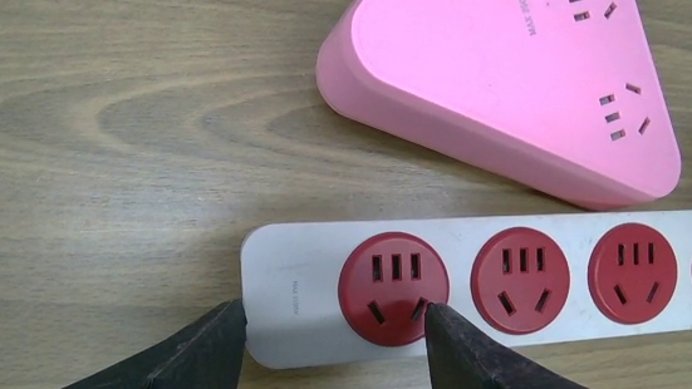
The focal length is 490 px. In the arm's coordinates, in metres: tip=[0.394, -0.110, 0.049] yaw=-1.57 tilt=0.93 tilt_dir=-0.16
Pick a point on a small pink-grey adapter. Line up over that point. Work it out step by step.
Small pink-grey adapter: at (506, 59)
Spot straight below the gripper: (333, 310)
Offset right in the picture ≈ 0.052 m
Offset up in the picture ≈ 0.077 m
Picture right, in the arm's axes = (cos(yaw), sin(yaw)) = (cos(-1.57), sin(-1.57)) = (0.001, -1.000)
Picture up, in the arm's axes = (-sin(yaw), cos(yaw)) = (1.000, 0.001)
Move = offset right × picture right + offset up × picture up = 0.052 × (0.001, -1.000) + 0.077 × (1.000, 0.001) = (0.077, -0.052) m
Target = tip + move = (0.394, -0.110) + (0.077, -0.052) = (0.471, -0.162) m
Length of the move = √(0.077² + (-0.052)²) = 0.093 m
Lined up before moving (within 0.02 m)? 0.093 ≥ 0.02, so no
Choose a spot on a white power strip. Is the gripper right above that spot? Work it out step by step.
White power strip: at (291, 262)
Spot straight below the gripper: (333, 310)
Offset right in the picture ≈ -0.013 m
Offset up in the picture ≈ 0.015 m
Picture right, in the arm's axes = (cos(yaw), sin(yaw)) = (cos(-1.57), sin(-1.57)) = (0.001, -1.000)
Picture up, in the arm's axes = (-sin(yaw), cos(yaw)) = (1.000, 0.001)
Move = offset right × picture right + offset up × picture up = -0.013 × (0.001, -1.000) + 0.015 × (1.000, 0.001) = (0.015, 0.013) m
Target = tip + move = (0.394, -0.110) + (0.015, 0.013) = (0.409, -0.097) m
Length of the move = √(0.015² + 0.013²) = 0.01985 m
Lined up (within 0.02 m)? 0.01985 < 0.02, so yes
